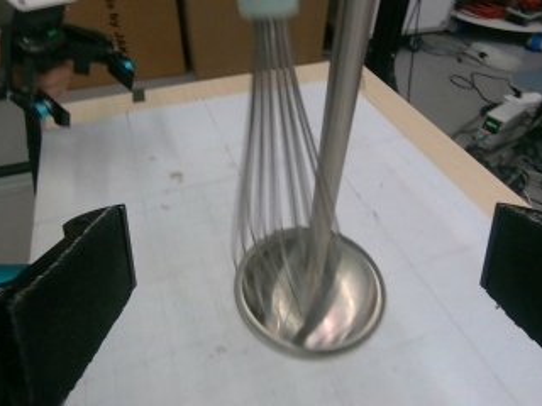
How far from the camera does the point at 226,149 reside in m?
0.517

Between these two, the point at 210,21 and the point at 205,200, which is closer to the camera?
the point at 205,200

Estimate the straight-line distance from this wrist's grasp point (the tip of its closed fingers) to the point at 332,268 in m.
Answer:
0.266

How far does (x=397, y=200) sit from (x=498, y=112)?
1.296 metres

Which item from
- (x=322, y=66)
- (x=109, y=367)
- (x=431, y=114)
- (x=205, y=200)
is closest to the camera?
(x=109, y=367)

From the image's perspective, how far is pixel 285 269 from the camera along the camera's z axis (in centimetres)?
36.8

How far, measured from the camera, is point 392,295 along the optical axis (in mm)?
358

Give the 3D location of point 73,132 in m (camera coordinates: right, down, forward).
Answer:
(-0.293, -0.105, 0.541)

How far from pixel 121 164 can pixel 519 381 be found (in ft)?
1.605

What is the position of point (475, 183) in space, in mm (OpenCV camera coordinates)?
(260, -25, 470)

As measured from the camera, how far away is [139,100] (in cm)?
64.0

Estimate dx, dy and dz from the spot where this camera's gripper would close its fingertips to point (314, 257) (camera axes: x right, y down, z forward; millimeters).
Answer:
(32, 44, 227)

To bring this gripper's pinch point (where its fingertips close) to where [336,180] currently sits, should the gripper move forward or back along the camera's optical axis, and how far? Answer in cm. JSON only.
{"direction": "forward", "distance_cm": 15.5}

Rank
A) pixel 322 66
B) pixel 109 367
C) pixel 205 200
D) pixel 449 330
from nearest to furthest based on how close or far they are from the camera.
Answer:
pixel 109 367 < pixel 449 330 < pixel 205 200 < pixel 322 66

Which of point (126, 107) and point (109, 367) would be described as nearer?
point (109, 367)

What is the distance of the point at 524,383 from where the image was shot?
0.993 ft

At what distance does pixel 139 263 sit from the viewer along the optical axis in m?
0.380

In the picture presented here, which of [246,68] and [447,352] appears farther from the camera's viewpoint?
[246,68]

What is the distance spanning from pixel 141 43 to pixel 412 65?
59.37 inches

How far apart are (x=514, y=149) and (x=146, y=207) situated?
1.560 meters

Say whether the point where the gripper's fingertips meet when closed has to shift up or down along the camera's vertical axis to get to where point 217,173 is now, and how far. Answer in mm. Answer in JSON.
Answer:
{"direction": "up", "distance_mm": 45}

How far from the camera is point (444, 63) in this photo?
215.2 cm

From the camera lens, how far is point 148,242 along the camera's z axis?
15.70 inches

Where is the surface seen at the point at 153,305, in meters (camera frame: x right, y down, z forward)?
(-0.111, 0.097, 0.346)

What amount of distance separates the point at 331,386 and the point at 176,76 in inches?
79.07

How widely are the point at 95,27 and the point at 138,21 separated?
0.664ft

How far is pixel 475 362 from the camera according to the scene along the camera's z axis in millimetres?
314
